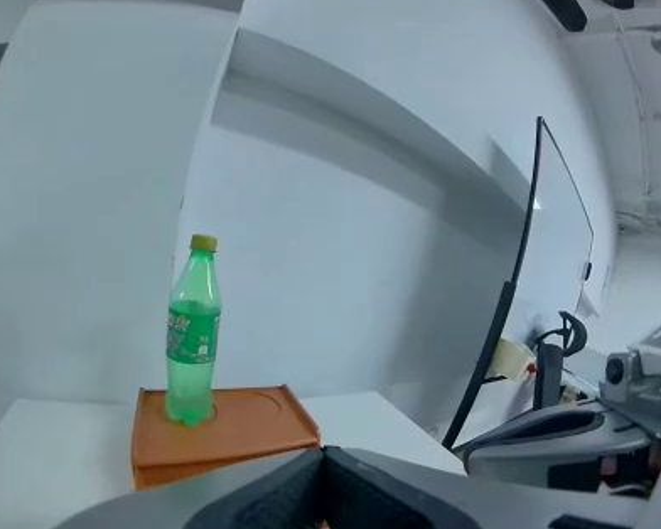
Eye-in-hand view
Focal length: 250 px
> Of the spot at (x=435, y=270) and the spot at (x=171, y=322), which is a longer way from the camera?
the spot at (x=435, y=270)
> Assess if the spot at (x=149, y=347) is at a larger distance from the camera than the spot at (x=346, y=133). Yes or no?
no
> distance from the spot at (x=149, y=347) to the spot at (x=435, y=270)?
approx. 36.0in
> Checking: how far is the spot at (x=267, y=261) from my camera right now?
approx. 24.8in
